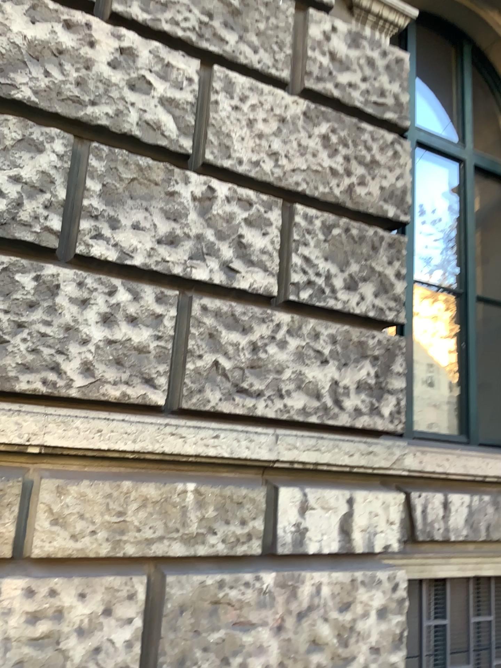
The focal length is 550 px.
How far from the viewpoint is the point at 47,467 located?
6.03 ft

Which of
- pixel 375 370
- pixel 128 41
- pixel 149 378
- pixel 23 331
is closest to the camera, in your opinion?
pixel 23 331

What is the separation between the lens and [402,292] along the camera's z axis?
2.70m

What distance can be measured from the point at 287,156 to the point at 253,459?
133 cm

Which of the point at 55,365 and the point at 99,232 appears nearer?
the point at 55,365

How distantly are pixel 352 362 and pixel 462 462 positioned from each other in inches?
39.8

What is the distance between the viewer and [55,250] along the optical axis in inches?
77.0

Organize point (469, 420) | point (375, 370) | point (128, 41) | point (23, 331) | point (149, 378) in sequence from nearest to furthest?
1. point (23, 331)
2. point (149, 378)
3. point (128, 41)
4. point (375, 370)
5. point (469, 420)

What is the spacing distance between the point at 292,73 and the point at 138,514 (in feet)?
6.73

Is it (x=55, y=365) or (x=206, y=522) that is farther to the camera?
(x=206, y=522)

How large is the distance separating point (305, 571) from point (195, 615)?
0.47 metres

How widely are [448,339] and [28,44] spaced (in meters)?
2.91

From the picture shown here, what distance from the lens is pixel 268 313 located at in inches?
91.2

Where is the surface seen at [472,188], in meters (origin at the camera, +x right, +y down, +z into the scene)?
(1.57, -0.98, 3.90)

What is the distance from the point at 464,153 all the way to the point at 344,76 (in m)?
1.63

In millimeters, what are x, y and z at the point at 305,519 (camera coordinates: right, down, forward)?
(223, 768, 2209)

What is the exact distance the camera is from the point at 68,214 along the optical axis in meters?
1.98

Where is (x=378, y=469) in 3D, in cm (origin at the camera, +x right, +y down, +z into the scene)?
(57, 63, 244)

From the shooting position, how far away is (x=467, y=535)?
9.80ft

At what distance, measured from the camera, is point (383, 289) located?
2617 mm

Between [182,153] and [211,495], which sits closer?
[211,495]

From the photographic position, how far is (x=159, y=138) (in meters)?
2.19

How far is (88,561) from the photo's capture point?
1820 mm
